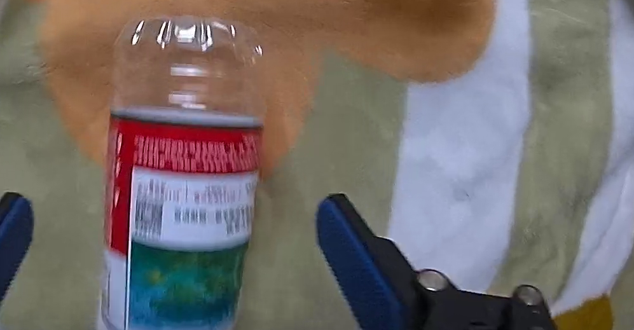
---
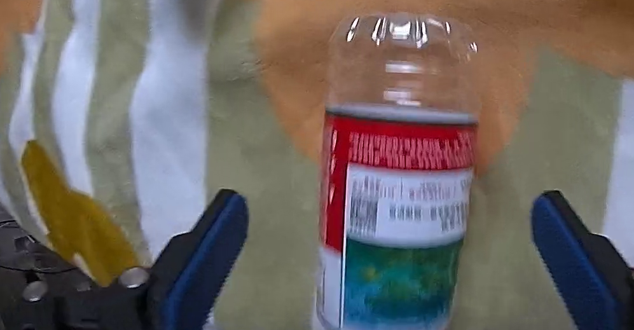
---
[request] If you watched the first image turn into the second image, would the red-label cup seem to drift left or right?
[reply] right
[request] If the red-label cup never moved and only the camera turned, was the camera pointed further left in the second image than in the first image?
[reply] yes
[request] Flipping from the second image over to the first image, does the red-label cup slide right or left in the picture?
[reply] left
